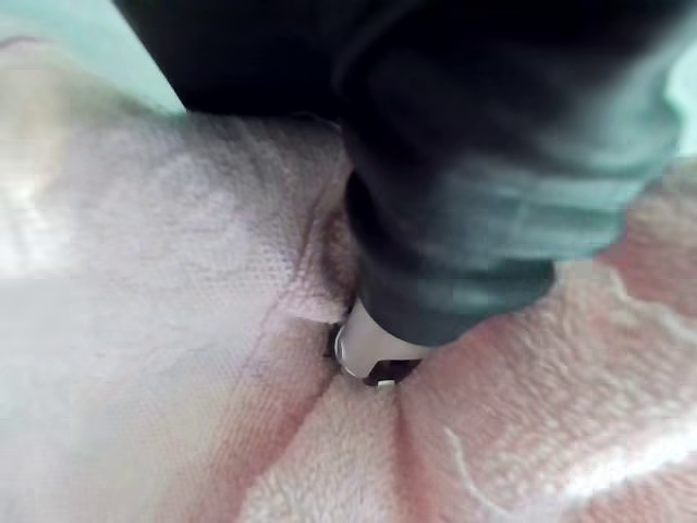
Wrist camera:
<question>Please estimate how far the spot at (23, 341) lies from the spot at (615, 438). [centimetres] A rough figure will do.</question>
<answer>Estimated: 19 centimetres.</answer>
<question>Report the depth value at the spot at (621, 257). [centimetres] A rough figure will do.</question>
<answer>Estimated at 9 centimetres.</answer>
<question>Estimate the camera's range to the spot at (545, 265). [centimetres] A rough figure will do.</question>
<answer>It's about 8 centimetres away.</answer>
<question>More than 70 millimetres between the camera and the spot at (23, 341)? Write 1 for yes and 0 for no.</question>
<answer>1</answer>
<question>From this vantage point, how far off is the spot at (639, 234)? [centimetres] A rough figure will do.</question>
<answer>About 9 centimetres.</answer>
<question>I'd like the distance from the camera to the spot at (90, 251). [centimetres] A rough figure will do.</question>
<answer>That's 12 centimetres.</answer>
